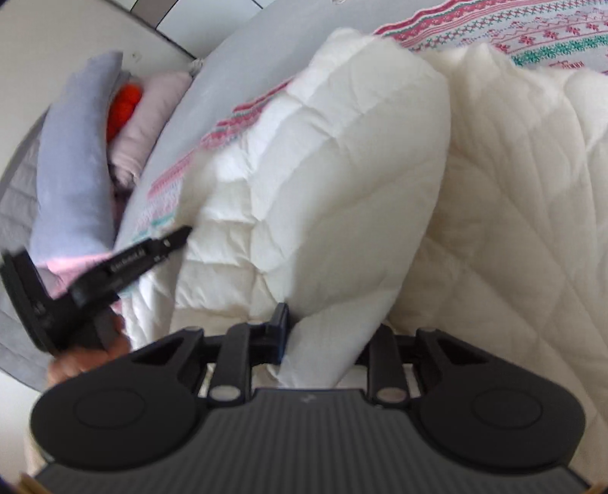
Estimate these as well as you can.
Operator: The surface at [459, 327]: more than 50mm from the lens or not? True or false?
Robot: true
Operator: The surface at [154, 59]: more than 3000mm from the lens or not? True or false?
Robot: false
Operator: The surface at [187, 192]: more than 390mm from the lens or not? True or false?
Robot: false
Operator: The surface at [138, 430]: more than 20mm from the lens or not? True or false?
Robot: true
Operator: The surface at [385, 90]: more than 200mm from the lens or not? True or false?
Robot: false
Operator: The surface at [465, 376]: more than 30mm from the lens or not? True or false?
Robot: true
